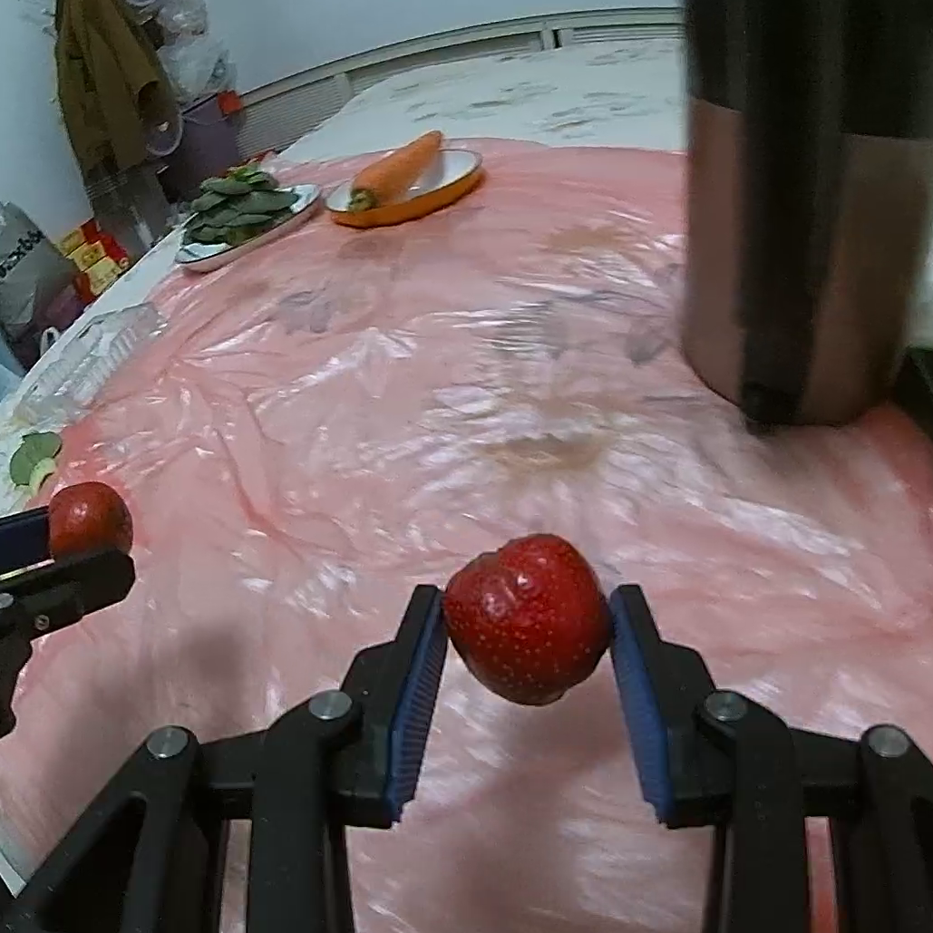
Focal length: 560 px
I'm curious how wide the big strawberry at x=529, y=625 is.
1: 16 millimetres
2: 59 millimetres
3: 30 millimetres
3
So how far away from us is the big strawberry at x=529, y=625 in this picture?
1: 47 millimetres
2: 99 millimetres
3: 213 millimetres
4: 22 millimetres
2
